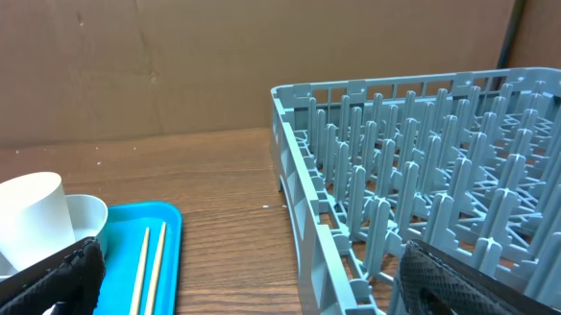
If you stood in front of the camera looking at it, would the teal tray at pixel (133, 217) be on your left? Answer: No
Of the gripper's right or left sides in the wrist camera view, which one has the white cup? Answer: Left
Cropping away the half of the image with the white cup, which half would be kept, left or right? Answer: Right
